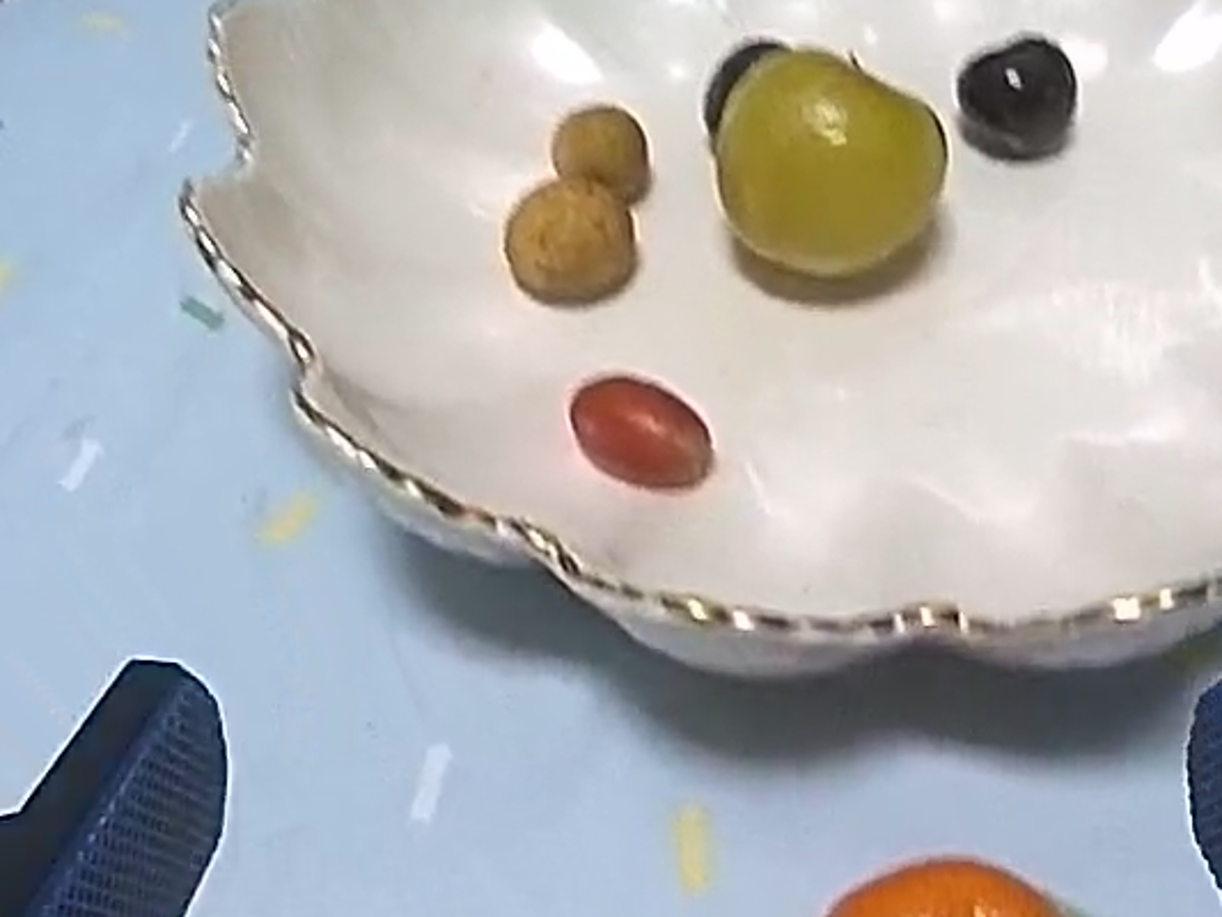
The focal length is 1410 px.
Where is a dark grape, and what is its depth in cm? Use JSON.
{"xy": [1016, 97], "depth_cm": 31.6}
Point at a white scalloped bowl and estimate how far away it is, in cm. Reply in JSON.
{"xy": [1184, 395], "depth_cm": 27.5}
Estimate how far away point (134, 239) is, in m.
0.343
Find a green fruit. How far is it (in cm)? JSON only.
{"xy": [828, 166], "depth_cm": 28.0}
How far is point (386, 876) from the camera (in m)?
0.225
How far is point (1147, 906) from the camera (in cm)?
21.1
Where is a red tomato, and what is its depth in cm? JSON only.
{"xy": [645, 434], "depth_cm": 26.6}
